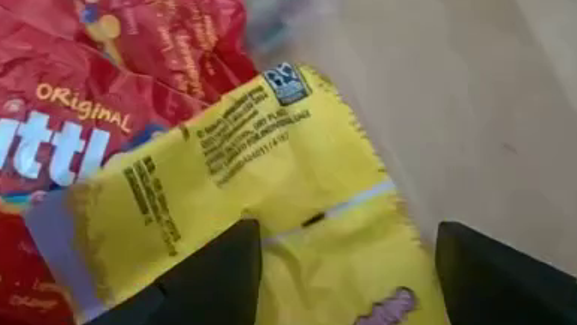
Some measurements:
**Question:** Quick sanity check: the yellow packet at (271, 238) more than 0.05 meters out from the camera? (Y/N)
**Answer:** Y

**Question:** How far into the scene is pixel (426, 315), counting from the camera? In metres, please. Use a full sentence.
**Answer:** The picture puts pixel (426, 315) at a depth of 0.097 meters.

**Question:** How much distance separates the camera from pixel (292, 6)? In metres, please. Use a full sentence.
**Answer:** The distance between the lens and pixel (292, 6) is 0.124 meters.

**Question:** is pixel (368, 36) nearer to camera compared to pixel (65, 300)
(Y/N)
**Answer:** N

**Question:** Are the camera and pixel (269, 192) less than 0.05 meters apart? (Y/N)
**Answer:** N

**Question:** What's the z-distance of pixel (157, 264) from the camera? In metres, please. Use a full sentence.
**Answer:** The distance between the lens and pixel (157, 264) is 0.094 meters.

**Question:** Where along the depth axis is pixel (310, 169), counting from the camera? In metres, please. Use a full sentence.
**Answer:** Seen from the camera, pixel (310, 169) lies at a depth of 0.100 meters.

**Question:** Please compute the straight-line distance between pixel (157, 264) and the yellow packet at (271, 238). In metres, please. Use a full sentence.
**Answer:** A string stretched from pixel (157, 264) to the yellow packet at (271, 238) would measure 0.022 meters.

